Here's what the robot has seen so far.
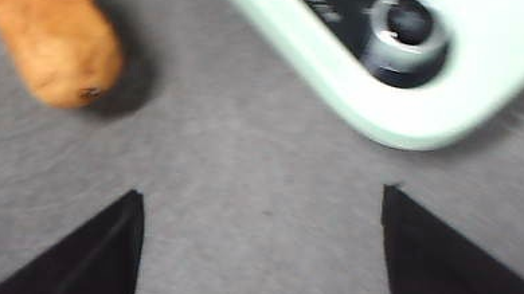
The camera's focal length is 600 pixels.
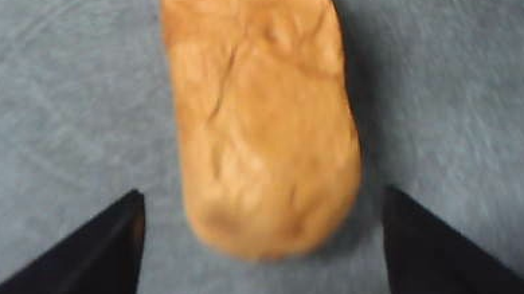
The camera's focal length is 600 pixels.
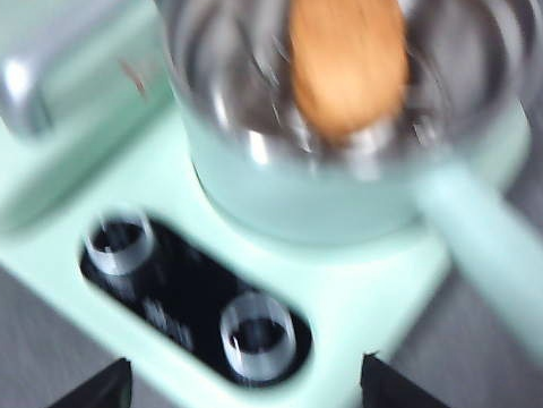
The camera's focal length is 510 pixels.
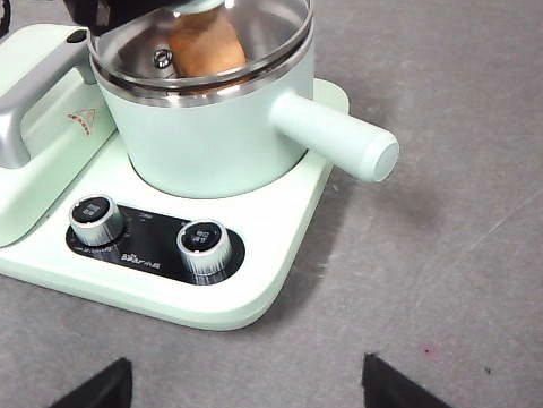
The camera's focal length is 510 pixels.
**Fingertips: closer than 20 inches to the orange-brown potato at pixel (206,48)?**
Yes.

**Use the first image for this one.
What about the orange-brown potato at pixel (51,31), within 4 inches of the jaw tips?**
No.

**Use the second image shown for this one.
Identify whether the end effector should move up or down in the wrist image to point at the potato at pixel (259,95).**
up

